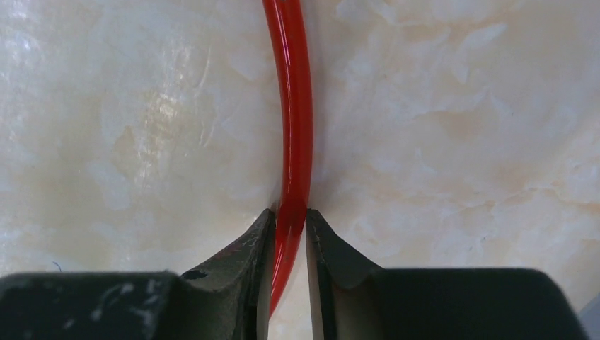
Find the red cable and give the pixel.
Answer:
(293, 128)

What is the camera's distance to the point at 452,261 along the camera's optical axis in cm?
17.6

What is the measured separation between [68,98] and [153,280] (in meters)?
0.123

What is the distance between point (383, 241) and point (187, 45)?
0.132 meters

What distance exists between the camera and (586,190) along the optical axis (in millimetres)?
163

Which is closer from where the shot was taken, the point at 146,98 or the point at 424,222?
the point at 146,98

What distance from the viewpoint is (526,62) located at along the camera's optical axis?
0.131 meters

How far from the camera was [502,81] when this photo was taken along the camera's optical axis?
133mm

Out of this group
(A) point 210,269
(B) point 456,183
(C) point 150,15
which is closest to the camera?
(A) point 210,269

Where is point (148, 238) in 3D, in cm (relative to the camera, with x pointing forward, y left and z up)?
(15.1, 7.5, -3.3)

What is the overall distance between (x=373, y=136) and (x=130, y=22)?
10.7cm

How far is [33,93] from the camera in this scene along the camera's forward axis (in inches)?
4.66

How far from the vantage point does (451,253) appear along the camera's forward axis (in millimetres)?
173

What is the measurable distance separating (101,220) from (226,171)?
0.216 feet

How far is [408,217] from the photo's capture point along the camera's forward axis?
160 mm

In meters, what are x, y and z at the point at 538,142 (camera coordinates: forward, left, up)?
(0.148, -0.116, 0.014)

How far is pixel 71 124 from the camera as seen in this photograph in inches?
4.91

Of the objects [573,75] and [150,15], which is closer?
[150,15]
